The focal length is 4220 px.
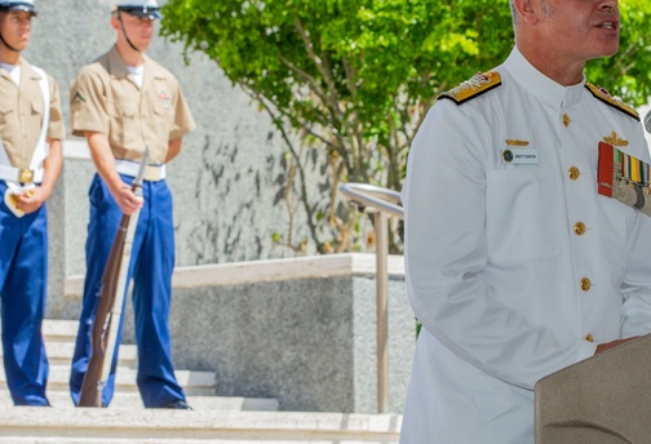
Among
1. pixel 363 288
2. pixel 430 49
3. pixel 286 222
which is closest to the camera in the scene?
pixel 363 288

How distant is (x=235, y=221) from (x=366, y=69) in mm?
3418

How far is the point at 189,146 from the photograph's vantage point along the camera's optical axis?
2970 cm

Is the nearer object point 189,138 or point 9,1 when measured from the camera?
point 9,1

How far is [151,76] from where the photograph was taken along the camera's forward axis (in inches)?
775

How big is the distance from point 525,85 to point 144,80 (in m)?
12.5

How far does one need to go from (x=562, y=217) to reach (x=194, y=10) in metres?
20.5

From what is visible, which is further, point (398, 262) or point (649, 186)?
point (398, 262)

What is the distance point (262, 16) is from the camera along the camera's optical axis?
2735 centimetres

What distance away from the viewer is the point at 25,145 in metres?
19.6

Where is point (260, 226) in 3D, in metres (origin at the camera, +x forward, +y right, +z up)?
(30.30, -0.47, -0.03)

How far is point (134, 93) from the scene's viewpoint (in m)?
19.4

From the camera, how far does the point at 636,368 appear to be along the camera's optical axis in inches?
217

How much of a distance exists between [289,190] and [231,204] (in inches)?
40.3

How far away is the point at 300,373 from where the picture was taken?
19.6m

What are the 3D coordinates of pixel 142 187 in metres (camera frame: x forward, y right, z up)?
(19.01, -0.82, 0.15)

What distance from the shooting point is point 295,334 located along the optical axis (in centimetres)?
1969

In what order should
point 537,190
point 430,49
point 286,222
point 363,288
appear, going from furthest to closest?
point 286,222
point 430,49
point 363,288
point 537,190

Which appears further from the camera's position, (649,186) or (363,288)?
(363,288)

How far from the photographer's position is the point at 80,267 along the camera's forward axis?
24656mm

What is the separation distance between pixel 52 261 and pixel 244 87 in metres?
5.12

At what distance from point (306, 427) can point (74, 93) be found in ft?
11.3

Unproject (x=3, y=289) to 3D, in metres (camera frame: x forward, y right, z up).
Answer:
(19.22, -1.47, -0.31)
